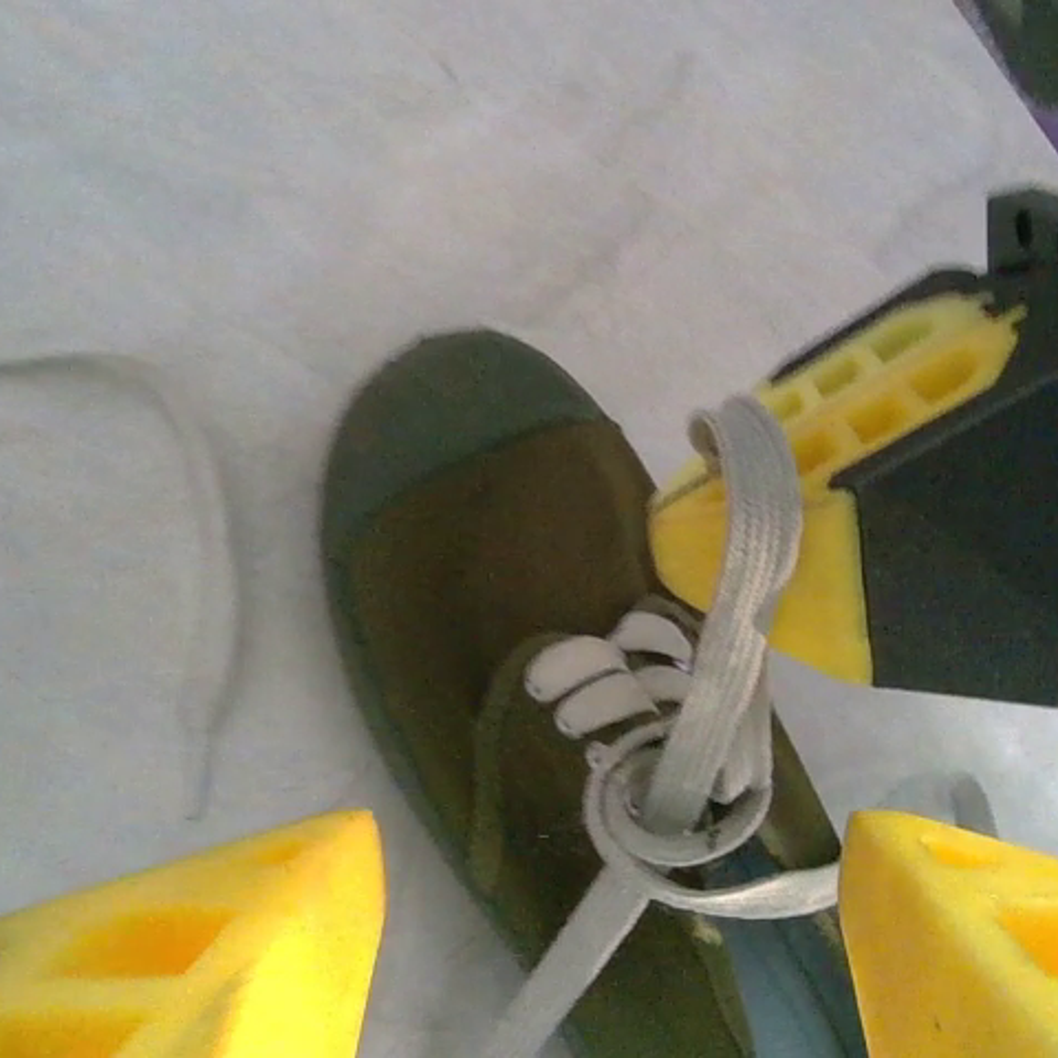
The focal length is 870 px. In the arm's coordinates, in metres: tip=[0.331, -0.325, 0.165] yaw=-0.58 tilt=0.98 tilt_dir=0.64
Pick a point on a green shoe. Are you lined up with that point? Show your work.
Green shoe: pixel (483, 538)
Going straight down, the gripper lands at: (346, 907)
Error right in the picture ~ 0.017 m
Error up in the picture ~ 0.084 m
Picture right, in the arm's axes = (cos(yaw), sin(yaw)) = (cos(-0.58), sin(-0.58)) = (0.836, -0.548)
Picture up, in the arm's axes = (-sin(yaw), cos(yaw)) = (0.548, 0.836)
Move = error right * picture right + error up * picture up = 0.017 * (0.836, -0.548) + 0.084 * (0.548, 0.836) = (0.060, 0.061) m
New position = tip + move = (0.331, -0.325) + (0.060, 0.061) = (0.391, -0.264) m
Length of the move = sqrt(0.060**2 + 0.061**2) = 0.086 m
Lined up (within 0.02 m)? 0.086 >= 0.02, so no
